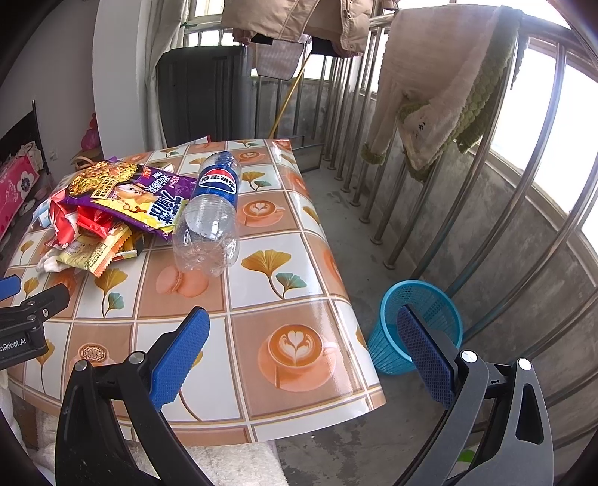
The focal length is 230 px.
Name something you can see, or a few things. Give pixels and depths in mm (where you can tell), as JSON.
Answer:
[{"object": "concrete floor", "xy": [373, 231], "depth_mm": 1067}, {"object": "blue mesh bin", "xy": [390, 338]}]

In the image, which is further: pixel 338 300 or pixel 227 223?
pixel 338 300

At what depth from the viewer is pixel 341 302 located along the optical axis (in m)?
0.22

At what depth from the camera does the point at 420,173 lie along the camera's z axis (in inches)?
25.36

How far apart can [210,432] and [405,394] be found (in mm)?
642

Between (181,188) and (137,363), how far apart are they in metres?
0.31

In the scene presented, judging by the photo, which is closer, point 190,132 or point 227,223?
point 227,223

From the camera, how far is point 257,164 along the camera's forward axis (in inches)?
16.05

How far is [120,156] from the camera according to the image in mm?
844

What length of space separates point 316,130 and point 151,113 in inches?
47.93

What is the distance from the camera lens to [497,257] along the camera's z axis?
1.698ft

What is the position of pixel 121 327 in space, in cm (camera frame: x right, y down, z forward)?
(-17.6, 7.8, 15.5)

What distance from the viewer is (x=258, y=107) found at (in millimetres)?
1424

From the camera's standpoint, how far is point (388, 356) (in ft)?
1.65

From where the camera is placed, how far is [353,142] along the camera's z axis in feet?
3.89

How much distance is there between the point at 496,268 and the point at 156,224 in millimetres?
815

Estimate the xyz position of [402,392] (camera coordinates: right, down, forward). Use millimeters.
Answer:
(291, 440, 543)

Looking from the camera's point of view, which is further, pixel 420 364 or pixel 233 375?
pixel 233 375
